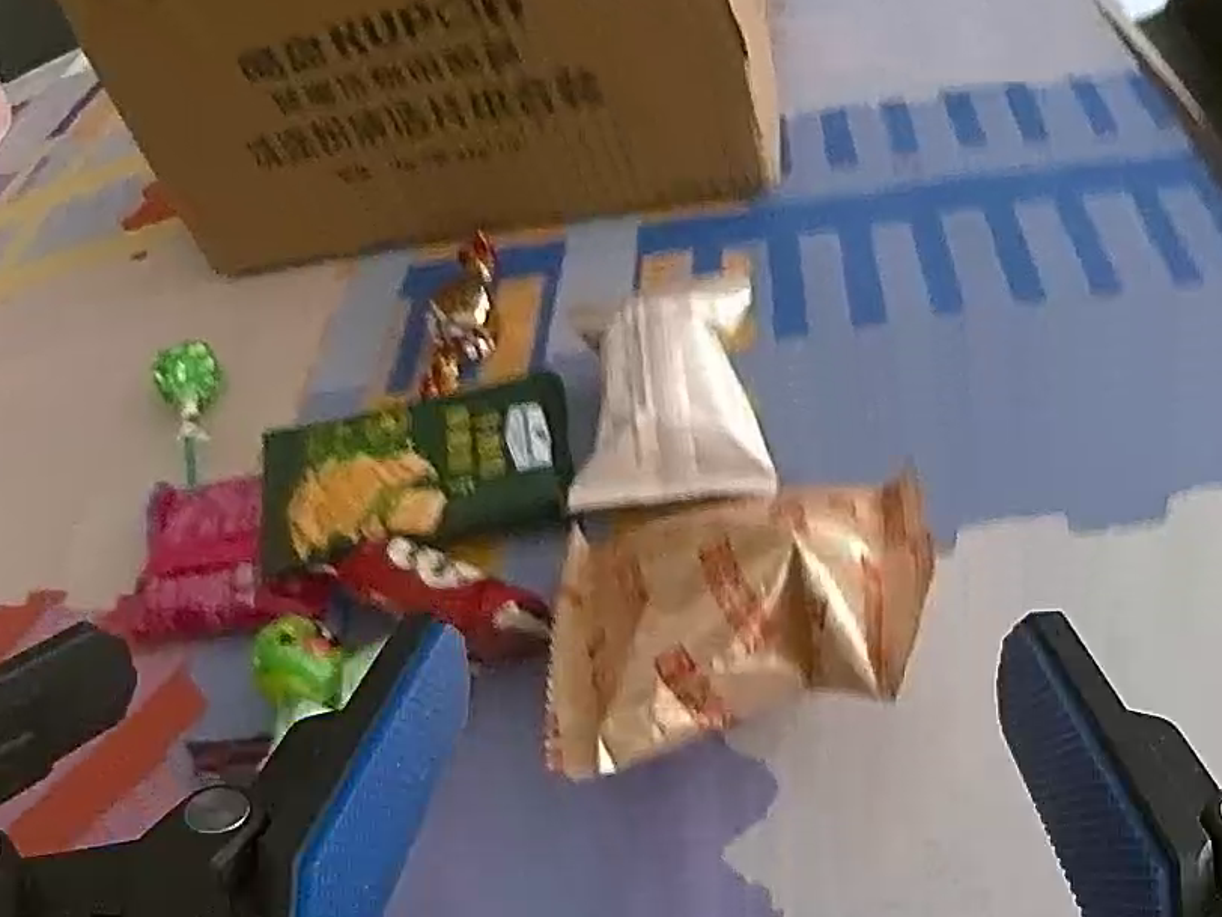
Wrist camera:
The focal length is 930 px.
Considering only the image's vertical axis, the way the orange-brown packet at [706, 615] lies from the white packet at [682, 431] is down.
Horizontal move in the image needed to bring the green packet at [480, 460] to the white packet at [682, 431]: right.
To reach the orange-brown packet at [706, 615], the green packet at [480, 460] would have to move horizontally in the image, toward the right.
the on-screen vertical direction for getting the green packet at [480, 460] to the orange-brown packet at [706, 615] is down
